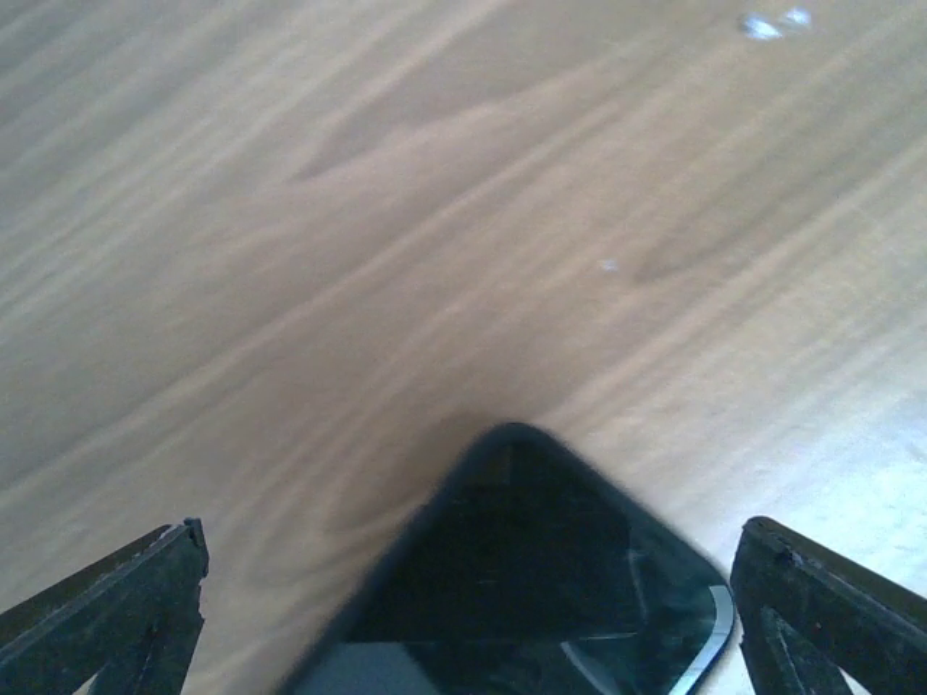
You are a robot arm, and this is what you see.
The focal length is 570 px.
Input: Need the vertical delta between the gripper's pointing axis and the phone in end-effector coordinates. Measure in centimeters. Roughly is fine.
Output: 4 down
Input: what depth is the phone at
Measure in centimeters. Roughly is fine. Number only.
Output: 14
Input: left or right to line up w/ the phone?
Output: right
